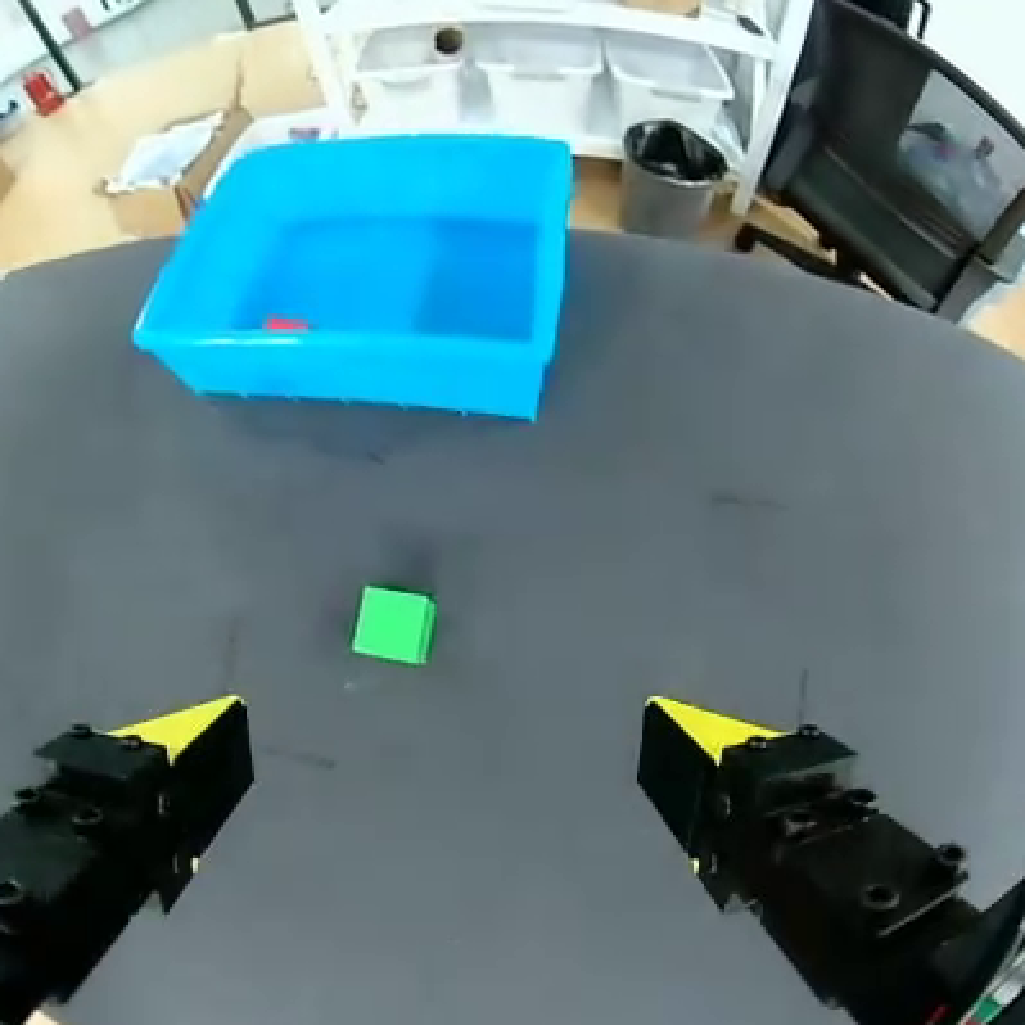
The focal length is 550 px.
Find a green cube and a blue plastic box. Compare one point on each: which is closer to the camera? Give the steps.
Green cube: pixel (391, 622), depth ≈ 23.0 cm
Blue plastic box: pixel (386, 265), depth ≈ 32.5 cm
Compare the depths: 23.0 < 32.5
Closer: green cube
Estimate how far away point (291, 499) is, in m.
0.282
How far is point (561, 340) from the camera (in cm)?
29.5
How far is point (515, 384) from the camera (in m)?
0.248
